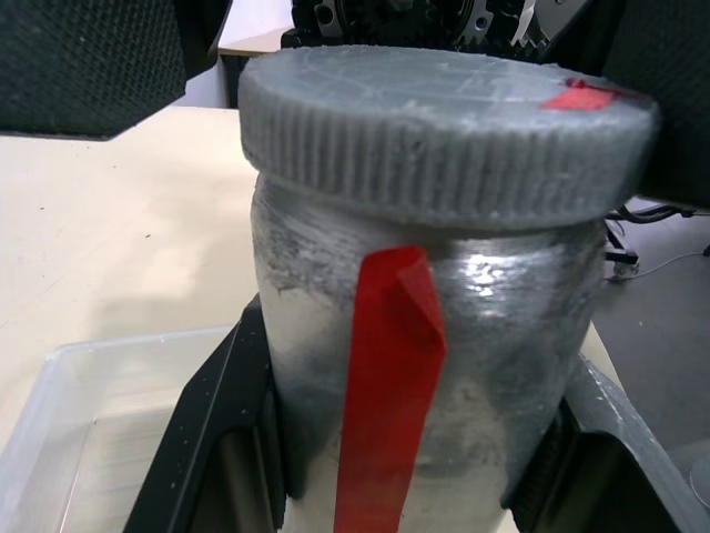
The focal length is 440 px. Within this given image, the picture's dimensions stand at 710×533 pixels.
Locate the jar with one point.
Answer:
(423, 365)

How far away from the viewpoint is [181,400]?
0.205 feet

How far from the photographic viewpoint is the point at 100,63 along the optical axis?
5.7cm

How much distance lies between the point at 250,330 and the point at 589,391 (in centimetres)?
5.3

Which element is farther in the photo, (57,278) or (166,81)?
(57,278)

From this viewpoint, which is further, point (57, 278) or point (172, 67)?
point (57, 278)

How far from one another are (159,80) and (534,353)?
67 millimetres

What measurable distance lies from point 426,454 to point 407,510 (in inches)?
0.45

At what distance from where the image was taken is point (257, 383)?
0.206 feet

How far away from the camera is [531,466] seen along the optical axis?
0.215 ft

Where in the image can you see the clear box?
(78, 422)

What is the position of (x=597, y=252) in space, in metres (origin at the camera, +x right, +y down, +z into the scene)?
(0.033, -0.002, 0.059)

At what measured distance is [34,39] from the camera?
49mm

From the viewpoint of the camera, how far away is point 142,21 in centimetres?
6.1

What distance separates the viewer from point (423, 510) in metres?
0.063

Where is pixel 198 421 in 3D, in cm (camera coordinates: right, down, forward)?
(-2.1, 2.1, 5.9)

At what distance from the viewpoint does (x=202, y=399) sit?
6.2cm

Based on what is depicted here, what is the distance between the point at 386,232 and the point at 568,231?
23 millimetres
